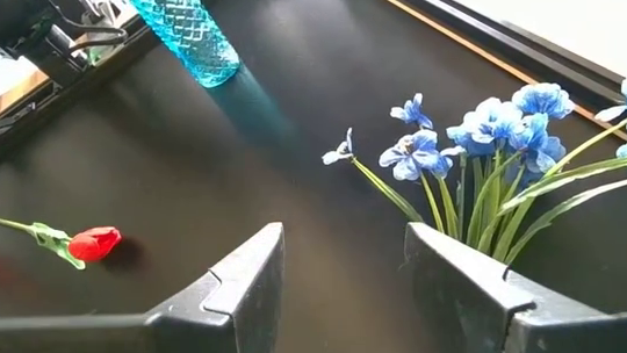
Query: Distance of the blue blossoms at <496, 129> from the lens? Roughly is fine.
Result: approx. 22 centimetres
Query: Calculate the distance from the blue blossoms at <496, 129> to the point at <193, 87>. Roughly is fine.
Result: approx. 34 centimetres
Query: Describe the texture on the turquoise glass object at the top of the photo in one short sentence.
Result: It has a raised diamond-shaped pattern.
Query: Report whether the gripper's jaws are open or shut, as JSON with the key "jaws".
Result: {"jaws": "open"}
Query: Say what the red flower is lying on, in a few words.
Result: A dark, smooth surface
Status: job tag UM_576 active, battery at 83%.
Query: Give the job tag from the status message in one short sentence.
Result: The job tag is UM_576.
